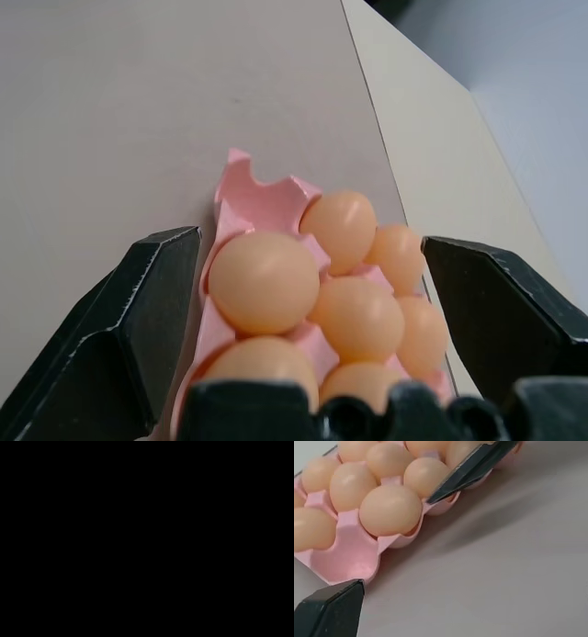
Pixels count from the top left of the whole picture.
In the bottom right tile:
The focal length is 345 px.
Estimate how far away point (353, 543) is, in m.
0.264
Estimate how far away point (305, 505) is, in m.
0.301
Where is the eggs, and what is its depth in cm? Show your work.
Pixel: (391, 510)
Opposite edges: (358, 513), (422, 506)
Span in pixels = sqrt((422 - 358)^2 + (513 - 506)^2) = 64 px
True span ≈ 5.1 cm
Distance = focal length * true span / span in pixels = 345 * 5.1 / 64 = 27.5 cm
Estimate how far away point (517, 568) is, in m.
0.240
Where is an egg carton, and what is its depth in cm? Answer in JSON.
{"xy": [345, 562], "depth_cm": 25.8}
